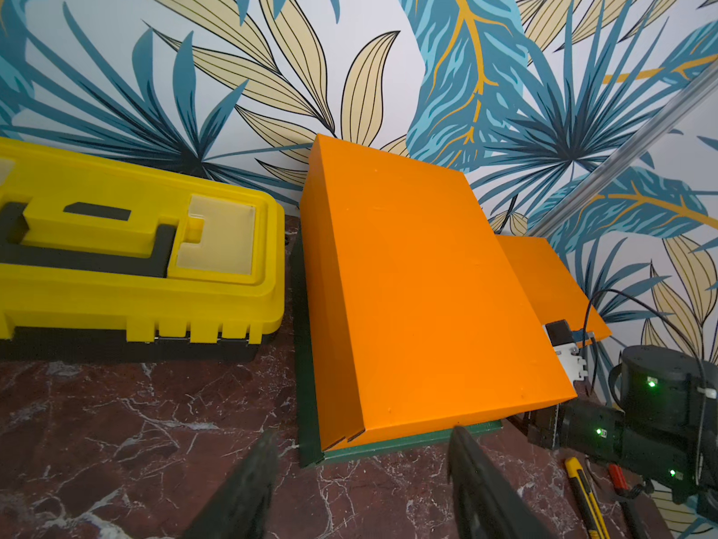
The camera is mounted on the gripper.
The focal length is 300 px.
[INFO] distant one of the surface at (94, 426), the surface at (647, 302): the surface at (647, 302)
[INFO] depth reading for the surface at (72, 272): 25.1 cm
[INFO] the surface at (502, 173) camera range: 70.7 cm
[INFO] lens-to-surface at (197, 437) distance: 37.1 cm
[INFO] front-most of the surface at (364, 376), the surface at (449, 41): the surface at (364, 376)
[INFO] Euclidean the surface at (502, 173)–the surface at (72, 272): 76.5 cm
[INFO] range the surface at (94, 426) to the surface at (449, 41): 67.8 cm
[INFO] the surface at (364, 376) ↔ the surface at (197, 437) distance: 26.2 cm
